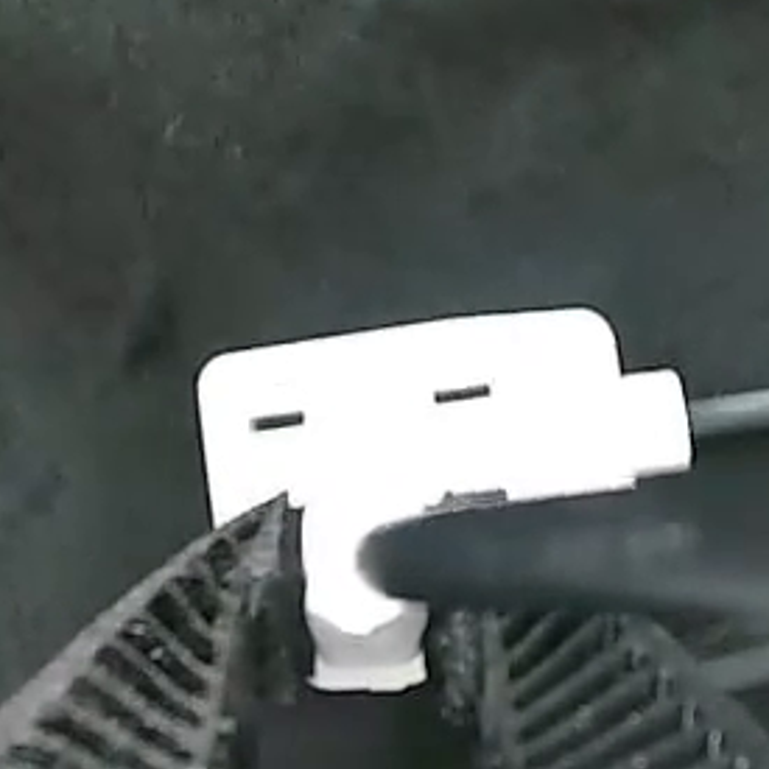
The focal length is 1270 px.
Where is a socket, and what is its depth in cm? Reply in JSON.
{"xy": [409, 418], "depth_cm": 13.8}
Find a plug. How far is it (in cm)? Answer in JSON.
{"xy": [364, 638], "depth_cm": 12.1}
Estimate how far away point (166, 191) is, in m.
0.172
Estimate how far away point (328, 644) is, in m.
0.124
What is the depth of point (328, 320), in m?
0.166
